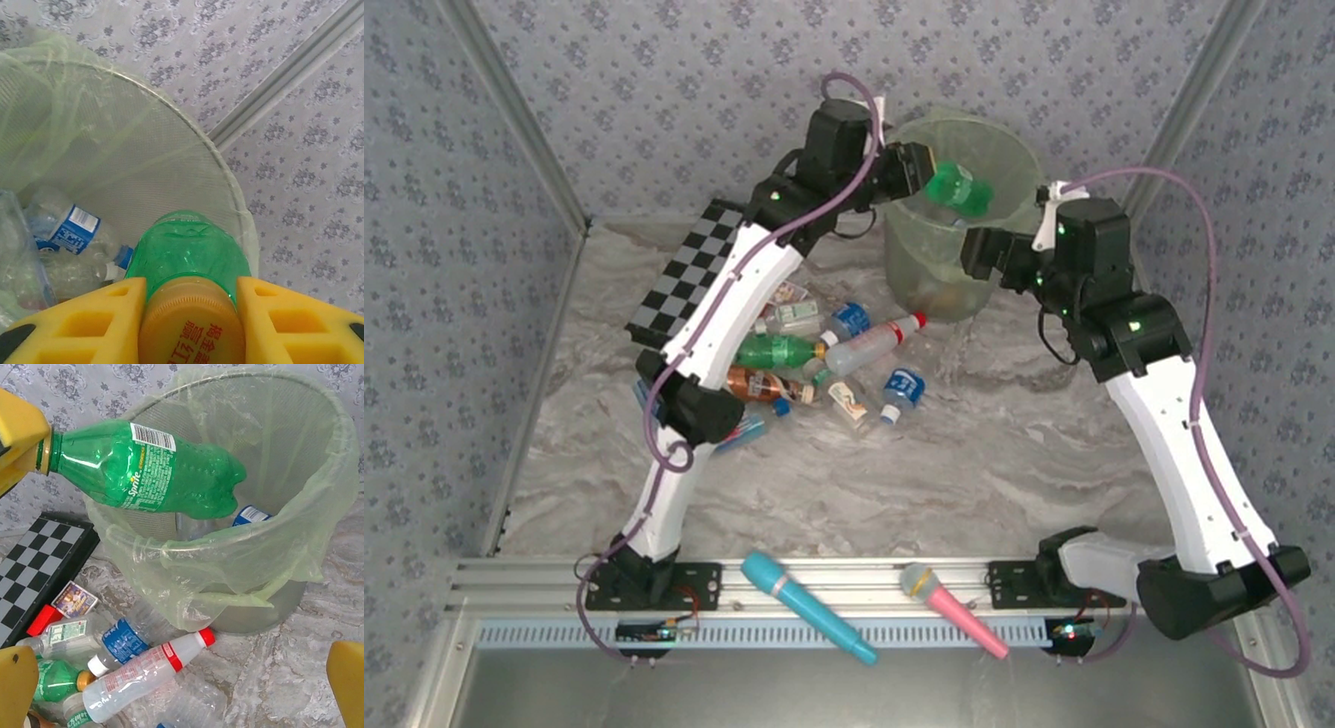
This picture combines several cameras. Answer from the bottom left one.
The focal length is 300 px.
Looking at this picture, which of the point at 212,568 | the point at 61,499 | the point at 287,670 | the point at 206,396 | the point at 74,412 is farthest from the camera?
the point at 61,499

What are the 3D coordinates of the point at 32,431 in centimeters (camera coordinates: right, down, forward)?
(-8.0, -6.2, 15.7)

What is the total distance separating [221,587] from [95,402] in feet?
1.312

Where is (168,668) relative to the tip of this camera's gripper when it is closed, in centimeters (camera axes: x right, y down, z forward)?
(-1.9, 14.0, 32.9)

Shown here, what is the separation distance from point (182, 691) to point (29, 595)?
1.153 ft

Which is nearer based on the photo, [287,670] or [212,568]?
[212,568]

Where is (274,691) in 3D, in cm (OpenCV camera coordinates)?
(12.6, 19.9, 40.3)

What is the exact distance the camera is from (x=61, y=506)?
0.719 metres

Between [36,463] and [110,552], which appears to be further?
[110,552]

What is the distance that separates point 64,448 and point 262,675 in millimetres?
389

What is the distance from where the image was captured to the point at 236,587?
0.237 meters

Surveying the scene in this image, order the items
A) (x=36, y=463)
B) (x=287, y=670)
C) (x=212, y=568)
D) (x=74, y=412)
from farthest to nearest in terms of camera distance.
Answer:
1. (x=74, y=412)
2. (x=287, y=670)
3. (x=212, y=568)
4. (x=36, y=463)

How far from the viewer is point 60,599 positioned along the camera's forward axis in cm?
57.9

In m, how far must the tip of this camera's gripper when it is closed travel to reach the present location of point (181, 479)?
0.137

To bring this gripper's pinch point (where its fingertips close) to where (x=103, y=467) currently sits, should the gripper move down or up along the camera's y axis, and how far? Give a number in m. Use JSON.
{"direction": "up", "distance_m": 0.083}

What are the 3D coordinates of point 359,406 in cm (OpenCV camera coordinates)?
(27.7, -21.8, 45.9)

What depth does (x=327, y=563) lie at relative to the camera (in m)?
0.485

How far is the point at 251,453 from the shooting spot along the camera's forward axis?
425 millimetres

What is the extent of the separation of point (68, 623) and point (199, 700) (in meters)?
0.243

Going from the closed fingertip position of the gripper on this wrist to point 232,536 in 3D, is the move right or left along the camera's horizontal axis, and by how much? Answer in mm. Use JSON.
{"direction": "right", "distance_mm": 36}

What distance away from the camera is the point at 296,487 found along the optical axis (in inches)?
15.96

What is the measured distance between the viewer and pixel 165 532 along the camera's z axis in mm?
472

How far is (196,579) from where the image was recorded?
0.246m

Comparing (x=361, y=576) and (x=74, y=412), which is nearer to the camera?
(x=361, y=576)

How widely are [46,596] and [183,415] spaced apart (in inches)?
16.55

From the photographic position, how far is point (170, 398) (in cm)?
37.5

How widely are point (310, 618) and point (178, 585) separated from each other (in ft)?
0.931
